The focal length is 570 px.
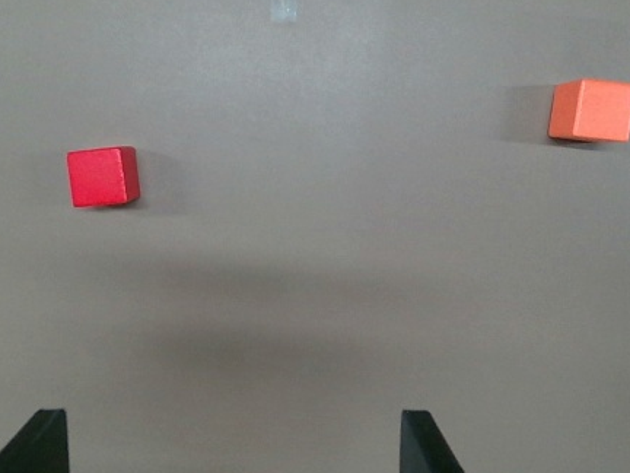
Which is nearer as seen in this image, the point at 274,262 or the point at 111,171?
the point at 111,171

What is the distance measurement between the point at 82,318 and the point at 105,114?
202mm

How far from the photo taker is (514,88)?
53.9 cm

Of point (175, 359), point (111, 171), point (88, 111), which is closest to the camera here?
point (111, 171)

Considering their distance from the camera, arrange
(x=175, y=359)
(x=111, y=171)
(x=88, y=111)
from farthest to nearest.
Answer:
(x=175, y=359)
(x=88, y=111)
(x=111, y=171)

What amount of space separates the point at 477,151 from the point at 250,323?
275mm

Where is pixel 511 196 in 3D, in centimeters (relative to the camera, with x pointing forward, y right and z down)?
(55.6, 18.7, -3.9)

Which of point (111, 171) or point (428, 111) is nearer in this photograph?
point (111, 171)

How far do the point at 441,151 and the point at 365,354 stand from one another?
211 mm

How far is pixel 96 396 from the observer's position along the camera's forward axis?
56.1 centimetres

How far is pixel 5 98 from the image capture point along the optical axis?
50.7cm

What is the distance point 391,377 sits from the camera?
578 mm

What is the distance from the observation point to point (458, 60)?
531mm

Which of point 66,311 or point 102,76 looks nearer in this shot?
point 102,76

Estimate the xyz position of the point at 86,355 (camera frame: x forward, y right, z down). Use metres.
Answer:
(0.553, -0.228, 0.119)

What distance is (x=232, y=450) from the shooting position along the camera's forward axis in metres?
0.580

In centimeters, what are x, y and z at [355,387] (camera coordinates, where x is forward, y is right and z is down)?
(57.7, 3.9, 15.1)

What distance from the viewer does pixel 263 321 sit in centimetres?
56.0

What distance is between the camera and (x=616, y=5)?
0.532 metres

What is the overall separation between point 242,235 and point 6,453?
0.427 meters

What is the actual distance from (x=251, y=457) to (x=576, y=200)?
41.0 cm

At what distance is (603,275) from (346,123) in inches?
11.54

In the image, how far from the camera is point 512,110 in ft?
1.779
